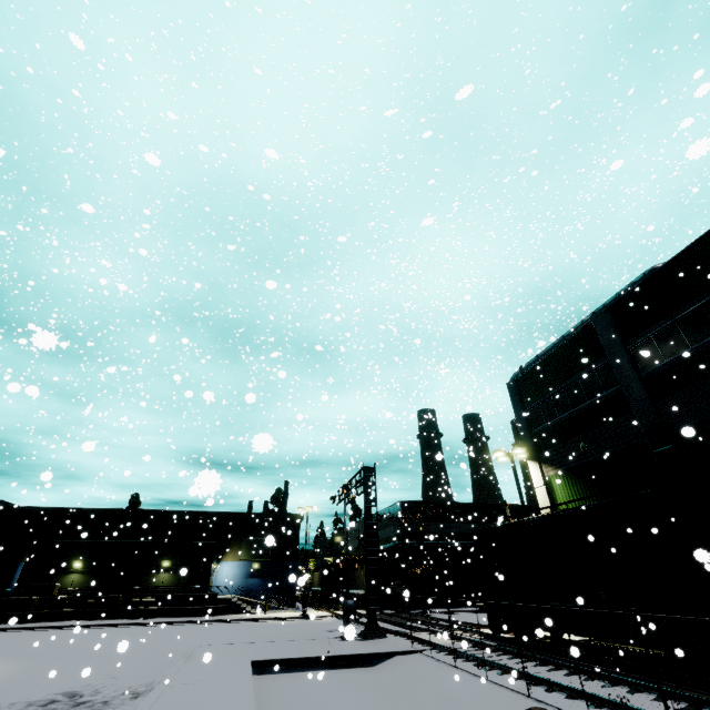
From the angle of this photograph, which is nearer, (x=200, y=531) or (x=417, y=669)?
(x=417, y=669)

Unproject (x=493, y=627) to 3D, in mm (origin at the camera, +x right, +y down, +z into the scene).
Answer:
(7125, 14049, 18312)

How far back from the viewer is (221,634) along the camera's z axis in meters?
23.9

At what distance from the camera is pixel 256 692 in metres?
11.8

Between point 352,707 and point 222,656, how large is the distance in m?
7.77

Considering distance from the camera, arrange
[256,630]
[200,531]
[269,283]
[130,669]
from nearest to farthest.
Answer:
[269,283], [130,669], [256,630], [200,531]

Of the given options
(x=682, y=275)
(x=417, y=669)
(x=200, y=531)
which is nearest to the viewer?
(x=417, y=669)

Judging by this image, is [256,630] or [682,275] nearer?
[682,275]

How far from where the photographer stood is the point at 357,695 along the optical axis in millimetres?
11352

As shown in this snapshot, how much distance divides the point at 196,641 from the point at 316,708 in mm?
14996

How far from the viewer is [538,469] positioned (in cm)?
2255

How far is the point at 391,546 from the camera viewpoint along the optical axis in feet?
135

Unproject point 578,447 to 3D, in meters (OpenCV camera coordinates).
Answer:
(12.69, 5.26, 20.16)

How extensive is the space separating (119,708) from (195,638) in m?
15.1

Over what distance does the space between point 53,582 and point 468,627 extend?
37.9 metres

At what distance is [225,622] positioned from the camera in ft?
98.9

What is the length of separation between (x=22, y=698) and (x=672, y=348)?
27.4 m

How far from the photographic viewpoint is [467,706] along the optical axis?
30.7ft

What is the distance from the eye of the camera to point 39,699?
10.7m

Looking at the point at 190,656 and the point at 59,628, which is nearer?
the point at 190,656

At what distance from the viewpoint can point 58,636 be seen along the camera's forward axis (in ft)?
79.2

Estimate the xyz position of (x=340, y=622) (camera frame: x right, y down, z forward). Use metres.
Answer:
(-1.20, 21.43, 28.39)

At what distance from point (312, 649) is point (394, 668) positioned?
14.0ft
